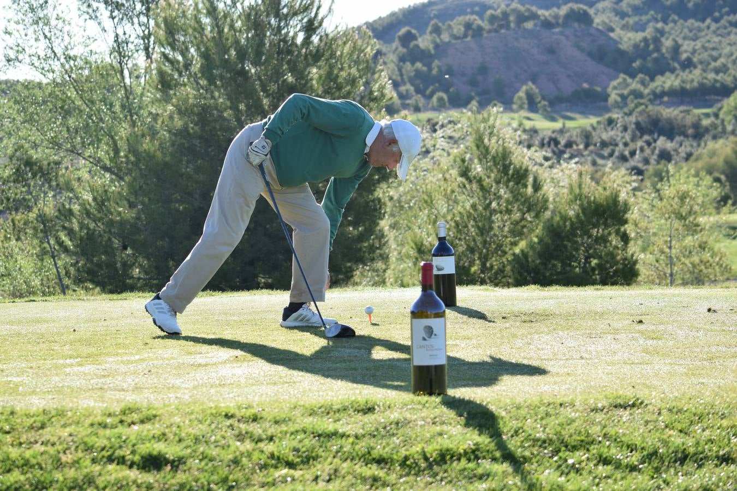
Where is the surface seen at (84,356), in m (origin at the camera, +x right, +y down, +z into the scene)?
(-1.97, 0.77, 5.61)

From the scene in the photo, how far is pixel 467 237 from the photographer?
109 feet

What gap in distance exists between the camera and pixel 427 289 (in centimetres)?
416

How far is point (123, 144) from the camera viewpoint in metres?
31.3

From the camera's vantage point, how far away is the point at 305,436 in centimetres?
364

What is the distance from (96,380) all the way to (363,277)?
2970 cm

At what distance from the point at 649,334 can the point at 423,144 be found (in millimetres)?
64534

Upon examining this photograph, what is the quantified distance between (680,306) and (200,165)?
23.1 metres

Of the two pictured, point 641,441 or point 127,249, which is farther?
point 127,249

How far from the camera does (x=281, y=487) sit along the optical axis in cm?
327

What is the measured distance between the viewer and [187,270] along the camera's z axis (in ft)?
23.2

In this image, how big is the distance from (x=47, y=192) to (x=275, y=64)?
465 inches

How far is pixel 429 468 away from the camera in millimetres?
3521

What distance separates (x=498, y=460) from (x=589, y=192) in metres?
26.2

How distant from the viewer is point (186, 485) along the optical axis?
10.6 ft

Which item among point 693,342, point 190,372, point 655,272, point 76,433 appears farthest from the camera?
point 655,272

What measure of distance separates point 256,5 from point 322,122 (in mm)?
25874

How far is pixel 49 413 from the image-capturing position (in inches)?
147

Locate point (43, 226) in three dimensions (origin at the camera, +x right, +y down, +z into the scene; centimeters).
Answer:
(-1334, -77, 3316)

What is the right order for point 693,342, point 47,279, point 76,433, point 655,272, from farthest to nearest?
point 655,272 > point 47,279 > point 693,342 > point 76,433

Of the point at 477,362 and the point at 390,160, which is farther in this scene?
the point at 390,160

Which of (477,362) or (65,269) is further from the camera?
(65,269)

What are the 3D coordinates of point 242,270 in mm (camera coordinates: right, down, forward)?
(-4503, 889, 28906)
